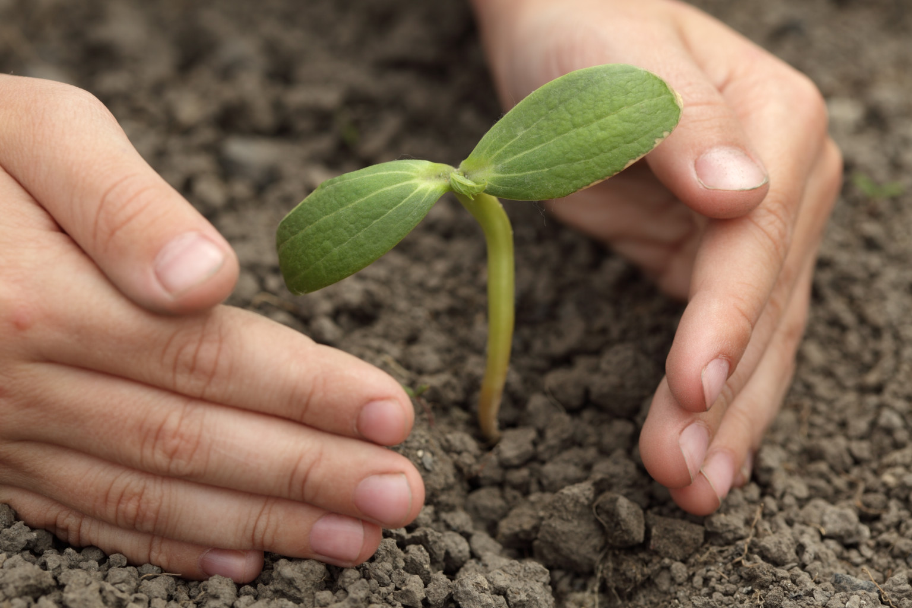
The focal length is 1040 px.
Is the plant stem seen at (495, 304) nearer to the camera than the cotyledon leaf seen at (575, 133), or the other way round? Answer: the cotyledon leaf
How much distance separates the camera from the green sprout seen at (498, 166)? Answer: about 166 mm
Please estimate how far the green sprout seen at (498, 166) lies from the plant stem seen at (495, 304). Answer: about 29 mm
Give an estimate of the distance between the cotyledon leaf seen at (575, 133) and pixel (521, 504). Answer: about 73 mm
Would pixel (25, 160) be more than 75 mm from the camera in this shot? Reply YES or NO. Answer: YES
Can you estimate how far pixel (194, 244) is from pixel (25, 160)? Answer: about 34 mm
Which is more close to camera, pixel (8, 363) or pixel (521, 504)? Answer: pixel (8, 363)
